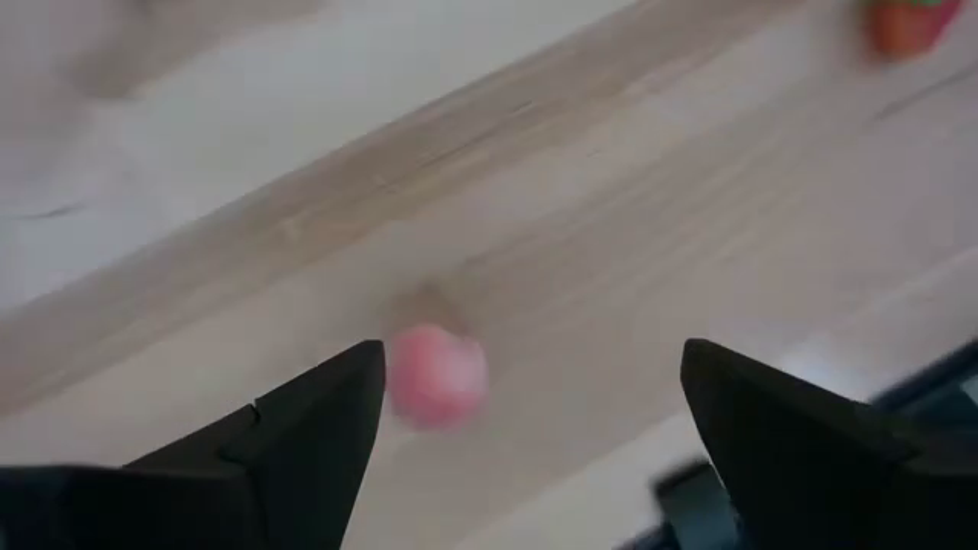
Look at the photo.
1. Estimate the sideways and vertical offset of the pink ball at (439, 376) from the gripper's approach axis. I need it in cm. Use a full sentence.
The in-plane displacement from the gripper axis to the pink ball at (439, 376) amounts to 2.6 cm to the left and 2.1 cm down.
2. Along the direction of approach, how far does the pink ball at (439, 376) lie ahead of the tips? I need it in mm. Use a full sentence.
Along the tool axis, the pink ball at (439, 376) sits beyond the tool tip by 31 mm.
